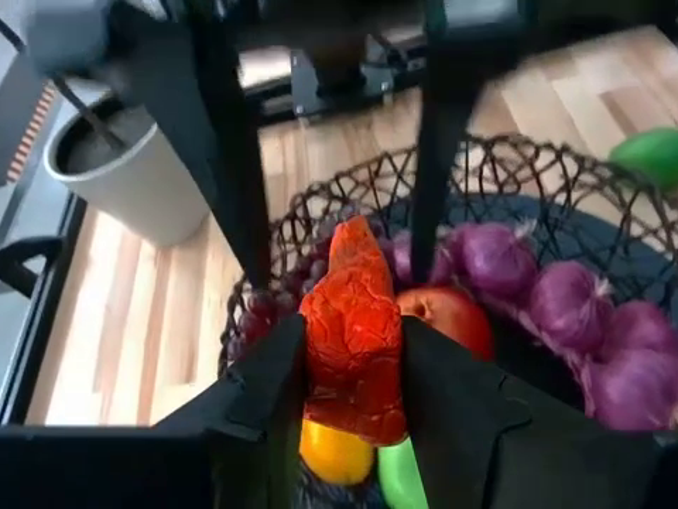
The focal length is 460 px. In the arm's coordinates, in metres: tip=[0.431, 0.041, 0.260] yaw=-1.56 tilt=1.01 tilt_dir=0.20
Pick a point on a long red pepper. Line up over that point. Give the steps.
Long red pepper: at (353, 340)
Where the gripper would land: (358, 337)
Gap right in the image ≈ 0.002 m
Gap up in the image ≈ -0.008 m
Image right, in the arm's axes = (cos(yaw), sin(yaw)) = (cos(-1.56), sin(-1.56)) = (0.011, -1.000)
Image up, in the arm's axes = (-sin(yaw), cos(yaw)) = (1.000, 0.011)
Move = gap right × image right + gap up × image up = 0.002 × (0.011, -1.000) + (-0.008) × (1.000, 0.011) = (-0.008, -0.002) m
Target = tip + move = (0.431, 0.041) + (-0.008, -0.002) = (0.423, 0.039) m
Length of the move = √((-0.008)² + (-0.002)²) = 0.008 m
Lined up before moving (within 0.02 m)? 0.008 < 0.02, so yes
